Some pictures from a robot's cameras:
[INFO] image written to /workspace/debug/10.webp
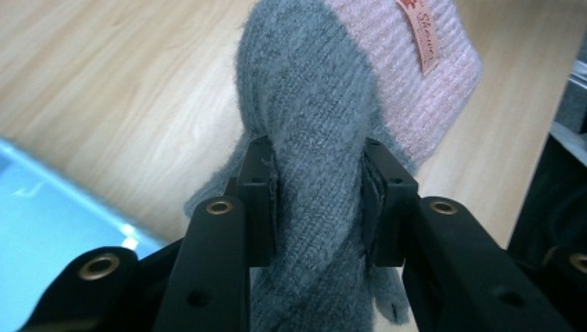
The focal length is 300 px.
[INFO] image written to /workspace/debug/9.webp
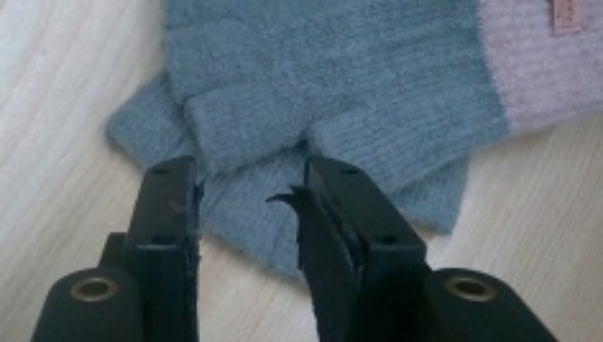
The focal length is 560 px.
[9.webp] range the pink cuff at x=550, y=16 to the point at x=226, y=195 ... 12.0 cm
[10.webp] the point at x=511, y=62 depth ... 30.2 cm
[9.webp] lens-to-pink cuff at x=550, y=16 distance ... 19.9 cm
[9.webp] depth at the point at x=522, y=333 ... 7.1 cm
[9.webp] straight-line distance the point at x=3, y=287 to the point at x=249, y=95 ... 9.8 cm
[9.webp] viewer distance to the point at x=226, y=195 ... 17.7 cm
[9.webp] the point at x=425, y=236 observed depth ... 20.0 cm
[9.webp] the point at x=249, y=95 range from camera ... 18.1 cm
